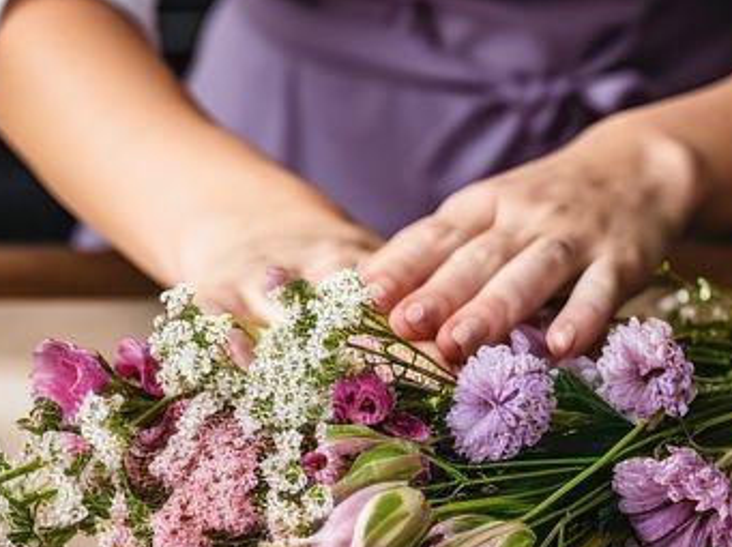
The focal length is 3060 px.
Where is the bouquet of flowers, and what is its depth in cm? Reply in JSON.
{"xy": [578, 462], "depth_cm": 116.0}
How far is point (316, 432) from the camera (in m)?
1.137
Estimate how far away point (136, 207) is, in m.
1.443
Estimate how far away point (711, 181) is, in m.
1.474
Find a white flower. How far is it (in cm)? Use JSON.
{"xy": [301, 357], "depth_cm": 112.7}
